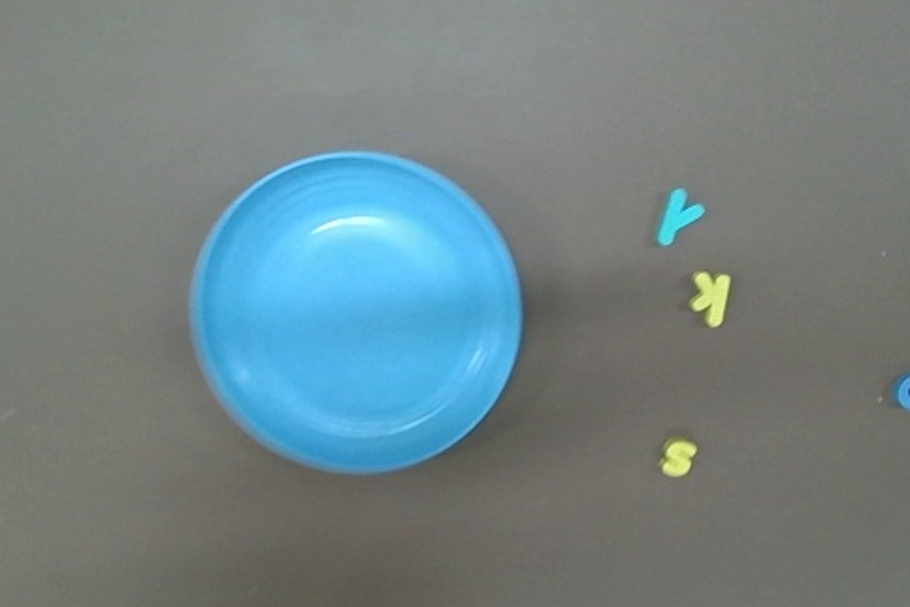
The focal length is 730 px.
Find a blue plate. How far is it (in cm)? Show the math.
Position in the image: (355, 302)
Opposite edges: (191, 312), (520, 312)
Size in the image = 520 - 191 = 329 px
Actual size ~ 19.8 cm
Depth = focal length * actual size / size in the image = 730 * 19.8 / 329 = 43.9 cm
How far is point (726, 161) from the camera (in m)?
0.45
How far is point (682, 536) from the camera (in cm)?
51.8
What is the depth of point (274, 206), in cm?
43.5
